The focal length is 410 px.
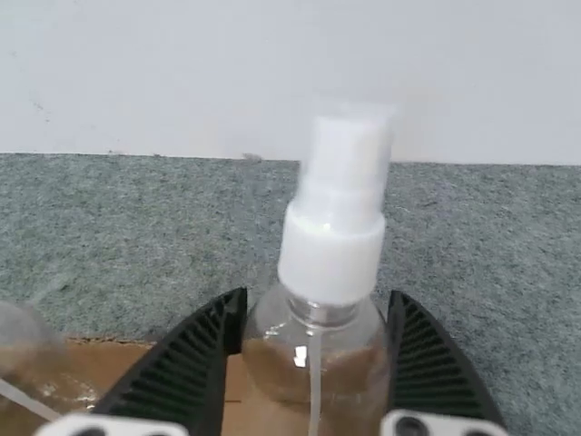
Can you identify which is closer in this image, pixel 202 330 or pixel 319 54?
pixel 202 330

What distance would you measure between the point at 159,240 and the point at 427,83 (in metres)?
0.24

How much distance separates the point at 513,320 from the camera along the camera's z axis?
0.882 ft

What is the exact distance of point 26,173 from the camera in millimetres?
362

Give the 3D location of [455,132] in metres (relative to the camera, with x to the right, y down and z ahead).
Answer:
(0.133, -0.073, 0.348)

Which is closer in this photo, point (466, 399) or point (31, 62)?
point (466, 399)

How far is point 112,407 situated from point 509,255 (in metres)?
0.29

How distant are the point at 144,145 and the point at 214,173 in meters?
0.07

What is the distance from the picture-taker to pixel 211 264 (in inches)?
11.77

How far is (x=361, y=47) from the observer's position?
0.963 ft

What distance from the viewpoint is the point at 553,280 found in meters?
0.28

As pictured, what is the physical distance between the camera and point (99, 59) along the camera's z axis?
1.018ft

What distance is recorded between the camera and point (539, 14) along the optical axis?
27.2 centimetres

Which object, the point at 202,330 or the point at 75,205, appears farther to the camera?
the point at 75,205

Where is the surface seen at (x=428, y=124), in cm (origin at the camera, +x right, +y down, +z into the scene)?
(10.8, -7.8, 34.3)

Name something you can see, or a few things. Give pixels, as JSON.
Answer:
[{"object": "bottle", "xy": [313, 359]}]

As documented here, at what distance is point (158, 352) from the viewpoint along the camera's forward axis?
9.3 cm

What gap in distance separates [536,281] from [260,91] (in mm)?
246
